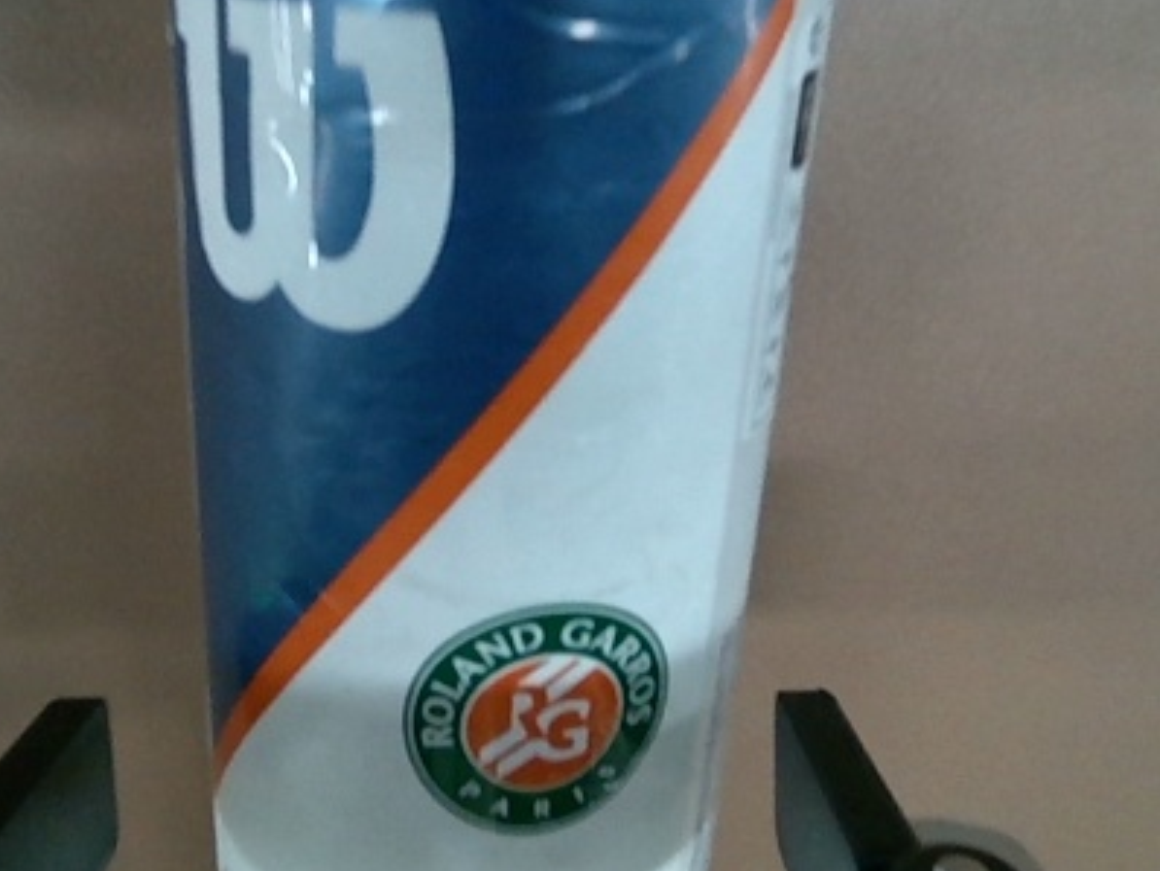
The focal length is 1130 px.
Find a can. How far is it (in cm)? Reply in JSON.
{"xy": [488, 330], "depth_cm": 10.7}
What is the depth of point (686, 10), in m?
0.100
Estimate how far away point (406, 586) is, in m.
0.116
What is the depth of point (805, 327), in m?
0.182
